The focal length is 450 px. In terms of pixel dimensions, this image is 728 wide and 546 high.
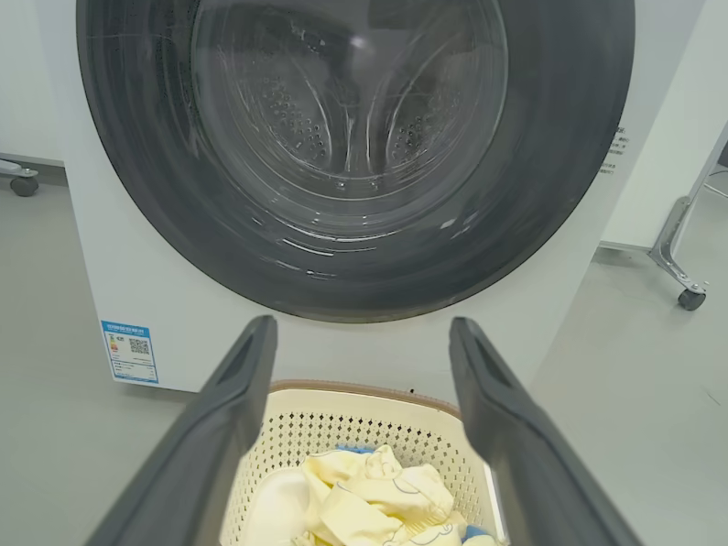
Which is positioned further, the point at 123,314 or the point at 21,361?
the point at 21,361

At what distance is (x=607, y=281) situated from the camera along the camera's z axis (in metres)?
1.166

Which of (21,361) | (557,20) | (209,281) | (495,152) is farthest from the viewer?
(21,361)

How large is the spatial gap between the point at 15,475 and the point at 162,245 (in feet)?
1.098

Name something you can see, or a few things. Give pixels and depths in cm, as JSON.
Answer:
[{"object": "basket", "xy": [363, 426], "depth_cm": 55.7}]

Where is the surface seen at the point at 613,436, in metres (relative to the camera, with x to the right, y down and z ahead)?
(0.398, 0.261, 0.722)

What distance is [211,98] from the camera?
0.434 metres

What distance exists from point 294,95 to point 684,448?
0.794m

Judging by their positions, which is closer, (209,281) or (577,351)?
(209,281)

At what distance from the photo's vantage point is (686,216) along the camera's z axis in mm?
1192

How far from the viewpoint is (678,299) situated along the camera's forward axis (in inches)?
44.79

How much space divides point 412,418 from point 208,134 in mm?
393

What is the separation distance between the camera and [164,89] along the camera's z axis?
0.410 metres

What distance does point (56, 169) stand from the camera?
46.12 inches

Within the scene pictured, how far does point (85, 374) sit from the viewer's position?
66.8 cm

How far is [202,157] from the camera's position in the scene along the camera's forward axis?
0.449 metres

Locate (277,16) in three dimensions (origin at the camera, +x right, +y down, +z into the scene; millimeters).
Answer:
(-79, -234, 404)

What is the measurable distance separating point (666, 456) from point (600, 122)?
23.23 inches
